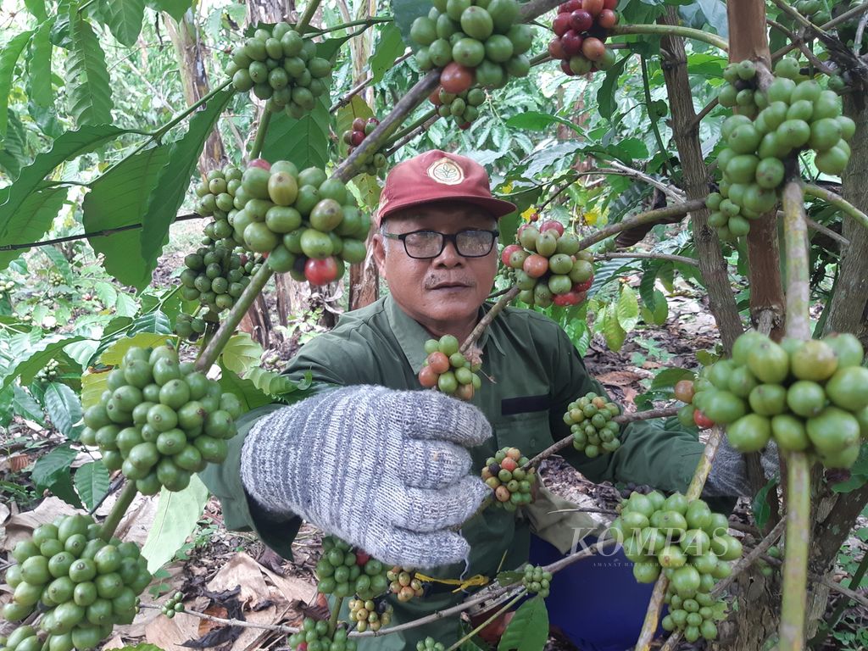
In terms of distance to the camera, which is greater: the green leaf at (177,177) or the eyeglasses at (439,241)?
eyeglasses
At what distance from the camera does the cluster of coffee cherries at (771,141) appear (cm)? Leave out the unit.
38.7
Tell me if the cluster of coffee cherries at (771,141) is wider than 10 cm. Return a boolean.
False
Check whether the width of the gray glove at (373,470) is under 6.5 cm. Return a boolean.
False
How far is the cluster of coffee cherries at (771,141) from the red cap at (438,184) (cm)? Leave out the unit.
51.2
